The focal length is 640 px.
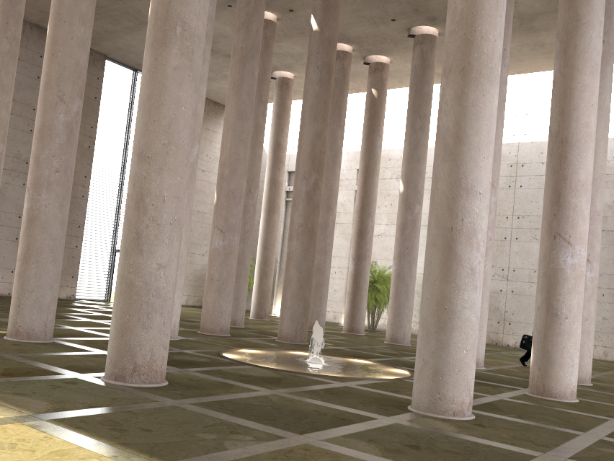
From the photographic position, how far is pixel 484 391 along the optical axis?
37.2 feet

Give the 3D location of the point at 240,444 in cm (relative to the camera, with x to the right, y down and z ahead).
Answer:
(-61, 195, 578)

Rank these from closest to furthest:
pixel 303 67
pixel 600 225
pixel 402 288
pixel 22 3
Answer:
pixel 600 225 → pixel 22 3 → pixel 402 288 → pixel 303 67

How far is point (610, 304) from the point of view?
2340 centimetres

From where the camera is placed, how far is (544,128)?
25.6m

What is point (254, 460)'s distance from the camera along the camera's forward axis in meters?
5.29

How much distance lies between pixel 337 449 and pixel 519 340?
2081cm

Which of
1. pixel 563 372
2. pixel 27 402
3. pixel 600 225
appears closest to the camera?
pixel 27 402

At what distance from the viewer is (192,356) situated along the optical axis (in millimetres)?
11745

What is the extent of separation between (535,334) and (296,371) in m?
4.38

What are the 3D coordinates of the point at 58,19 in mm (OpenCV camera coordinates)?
(-4633, -3913, 11851)

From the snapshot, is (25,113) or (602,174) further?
(25,113)

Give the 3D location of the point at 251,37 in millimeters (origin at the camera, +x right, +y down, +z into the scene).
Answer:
(-1513, -5264, 17572)

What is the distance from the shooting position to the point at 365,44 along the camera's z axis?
23.4 m

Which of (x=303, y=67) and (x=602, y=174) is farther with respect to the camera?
(x=303, y=67)

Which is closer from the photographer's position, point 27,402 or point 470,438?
point 27,402

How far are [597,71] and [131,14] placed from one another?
54.3 ft

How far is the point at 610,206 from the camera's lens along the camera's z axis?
78.3 feet

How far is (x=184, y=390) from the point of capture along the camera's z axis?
26.8ft

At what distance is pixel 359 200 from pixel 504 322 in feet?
25.2

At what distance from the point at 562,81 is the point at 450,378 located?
648 cm

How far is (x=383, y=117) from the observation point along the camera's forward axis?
24445mm

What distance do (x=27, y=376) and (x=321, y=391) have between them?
13.2ft
